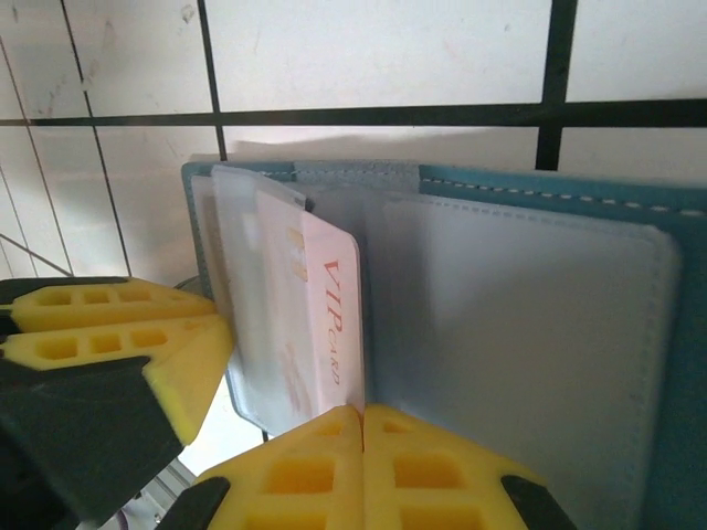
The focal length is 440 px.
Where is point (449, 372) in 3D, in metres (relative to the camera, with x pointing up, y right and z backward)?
(-0.023, 0.021, -0.096)

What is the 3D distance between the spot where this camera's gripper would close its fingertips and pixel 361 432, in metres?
0.016

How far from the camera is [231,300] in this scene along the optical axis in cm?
14.7

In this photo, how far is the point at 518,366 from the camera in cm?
8.4

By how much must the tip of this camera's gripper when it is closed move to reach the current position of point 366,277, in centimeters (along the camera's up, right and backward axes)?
(3.2, 0.1, -1.1)

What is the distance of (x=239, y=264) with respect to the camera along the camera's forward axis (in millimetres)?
136

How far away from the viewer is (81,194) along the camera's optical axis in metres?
0.236

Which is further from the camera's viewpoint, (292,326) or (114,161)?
(114,161)

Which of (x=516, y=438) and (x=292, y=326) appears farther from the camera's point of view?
(x=292, y=326)

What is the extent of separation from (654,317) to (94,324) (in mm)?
151

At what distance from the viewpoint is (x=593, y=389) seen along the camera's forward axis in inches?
2.97

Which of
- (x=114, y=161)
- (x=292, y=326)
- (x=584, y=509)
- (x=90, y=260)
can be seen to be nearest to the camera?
(x=584, y=509)

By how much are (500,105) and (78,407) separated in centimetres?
12.2

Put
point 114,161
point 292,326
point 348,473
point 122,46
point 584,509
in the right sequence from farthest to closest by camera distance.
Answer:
point 114,161 > point 122,46 > point 292,326 > point 584,509 > point 348,473

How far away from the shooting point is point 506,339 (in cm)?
8.4

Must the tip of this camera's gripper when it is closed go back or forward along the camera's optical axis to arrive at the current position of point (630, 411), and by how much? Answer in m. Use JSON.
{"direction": "back", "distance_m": 0.020}

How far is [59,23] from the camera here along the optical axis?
0.615ft

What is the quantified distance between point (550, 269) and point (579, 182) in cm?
1.5

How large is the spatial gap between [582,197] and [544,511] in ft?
0.155

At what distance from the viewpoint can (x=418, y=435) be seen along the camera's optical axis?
0.075 metres

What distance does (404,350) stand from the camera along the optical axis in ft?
0.338

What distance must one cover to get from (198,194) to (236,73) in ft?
0.139

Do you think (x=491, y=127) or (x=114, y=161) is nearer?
(x=491, y=127)

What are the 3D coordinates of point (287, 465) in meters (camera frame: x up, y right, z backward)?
(-0.032, -0.011, -0.070)

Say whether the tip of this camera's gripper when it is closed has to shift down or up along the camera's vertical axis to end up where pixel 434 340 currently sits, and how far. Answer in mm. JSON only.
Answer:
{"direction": "up", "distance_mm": 19}

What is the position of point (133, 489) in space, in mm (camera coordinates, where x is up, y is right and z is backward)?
(-66, -66, -129)
